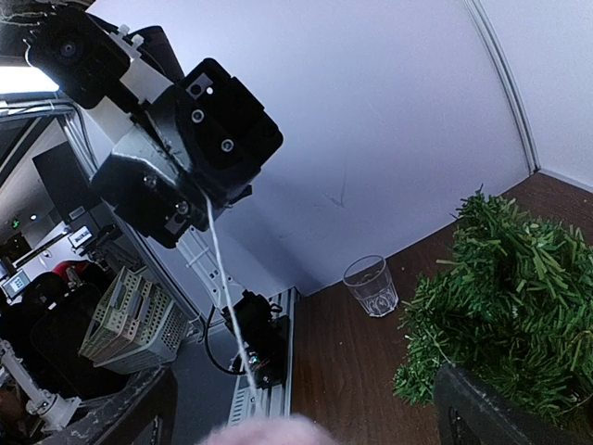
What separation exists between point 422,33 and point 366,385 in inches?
28.05

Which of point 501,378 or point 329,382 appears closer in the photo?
point 501,378

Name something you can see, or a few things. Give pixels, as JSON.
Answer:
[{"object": "pompom", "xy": [269, 432]}]

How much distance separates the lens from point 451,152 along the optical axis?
0.68m

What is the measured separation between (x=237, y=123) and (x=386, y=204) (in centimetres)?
60.8

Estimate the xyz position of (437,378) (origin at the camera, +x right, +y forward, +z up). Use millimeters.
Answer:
(50, 97, -57)

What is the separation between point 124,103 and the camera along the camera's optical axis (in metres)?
0.14

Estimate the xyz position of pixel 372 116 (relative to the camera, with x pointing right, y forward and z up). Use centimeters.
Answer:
(15.7, 65.9, 23.0)

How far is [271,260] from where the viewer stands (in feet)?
2.57

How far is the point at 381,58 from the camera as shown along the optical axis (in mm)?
614

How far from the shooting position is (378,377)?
425 millimetres

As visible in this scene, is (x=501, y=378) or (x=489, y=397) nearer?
(x=489, y=397)

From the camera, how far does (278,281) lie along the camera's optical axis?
2.634ft

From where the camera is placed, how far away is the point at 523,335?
17.1cm

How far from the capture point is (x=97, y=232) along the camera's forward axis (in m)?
0.85

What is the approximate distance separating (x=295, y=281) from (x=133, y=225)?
662mm

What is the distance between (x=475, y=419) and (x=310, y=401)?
44.6 centimetres

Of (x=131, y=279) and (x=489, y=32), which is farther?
(x=131, y=279)
